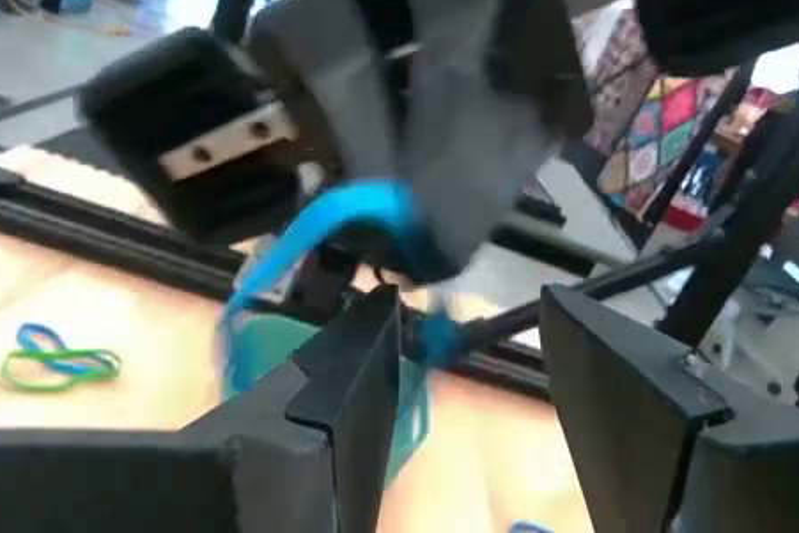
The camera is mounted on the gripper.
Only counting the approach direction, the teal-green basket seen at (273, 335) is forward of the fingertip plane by 30.7 cm.
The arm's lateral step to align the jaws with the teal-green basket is 12.8 cm to the left.
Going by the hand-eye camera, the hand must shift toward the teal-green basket down.
